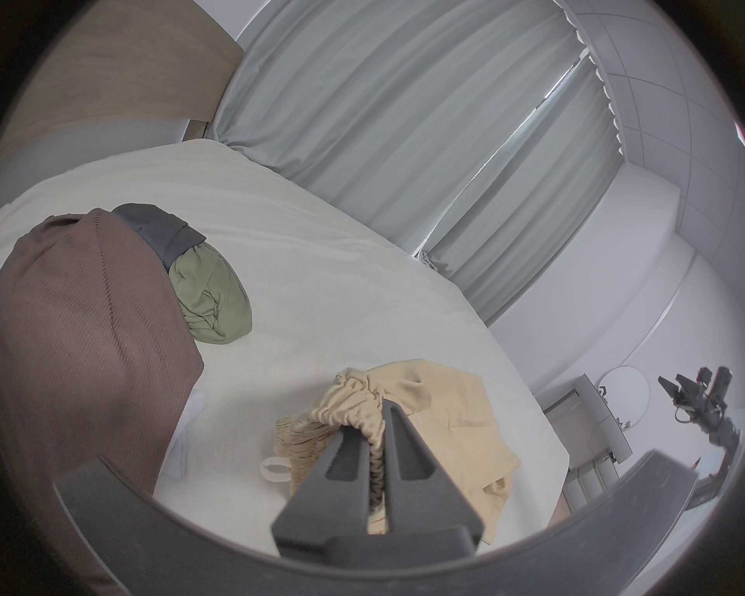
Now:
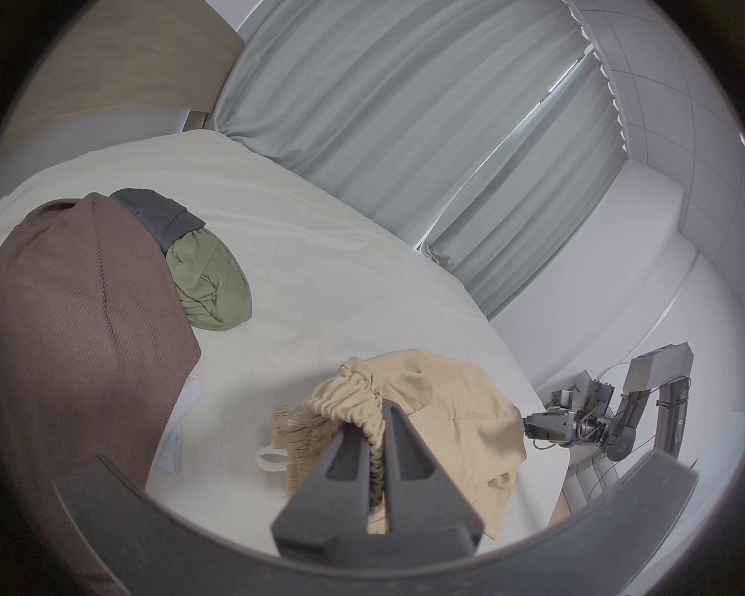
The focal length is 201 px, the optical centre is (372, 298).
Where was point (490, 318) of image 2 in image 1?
[488, 324]
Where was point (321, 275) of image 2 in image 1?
[319, 287]
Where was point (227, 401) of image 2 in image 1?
[230, 412]
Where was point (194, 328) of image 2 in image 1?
[197, 342]
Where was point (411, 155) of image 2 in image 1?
[408, 163]
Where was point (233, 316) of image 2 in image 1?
[234, 330]
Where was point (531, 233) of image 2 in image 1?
[528, 238]
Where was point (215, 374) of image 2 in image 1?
[218, 386]
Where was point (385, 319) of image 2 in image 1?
[383, 330]
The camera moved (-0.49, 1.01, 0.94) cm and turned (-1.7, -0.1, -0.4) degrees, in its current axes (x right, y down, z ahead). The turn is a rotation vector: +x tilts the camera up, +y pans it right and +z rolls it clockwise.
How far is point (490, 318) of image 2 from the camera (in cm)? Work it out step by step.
Same point in image 1: (488, 324)
Lens distortion: too large to triangulate
Depth: about 201.7 cm
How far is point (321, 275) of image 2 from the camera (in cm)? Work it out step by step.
Same point in image 1: (319, 287)
Lens distortion: small
Without the rotation = (319, 287) rotated by (1.7, 0.1, 0.4) degrees = (319, 281)
Disparity in y = 281 - 275 = 6 px, too small to triangulate
Depth: about 38.8 cm
